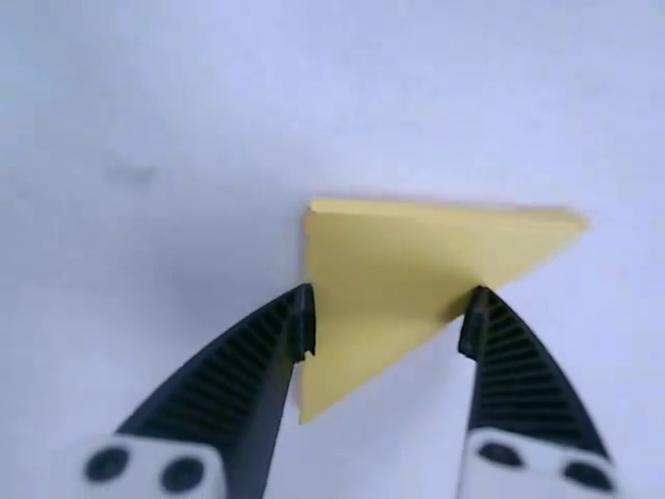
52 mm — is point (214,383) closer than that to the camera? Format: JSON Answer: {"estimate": false}
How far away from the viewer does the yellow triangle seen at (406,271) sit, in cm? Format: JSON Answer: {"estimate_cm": 14.0}
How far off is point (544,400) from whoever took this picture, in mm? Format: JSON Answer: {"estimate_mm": 90}
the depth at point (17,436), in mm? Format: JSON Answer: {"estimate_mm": 173}
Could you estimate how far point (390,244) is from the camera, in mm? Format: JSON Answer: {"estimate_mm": 135}
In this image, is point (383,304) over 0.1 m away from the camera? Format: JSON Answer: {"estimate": true}
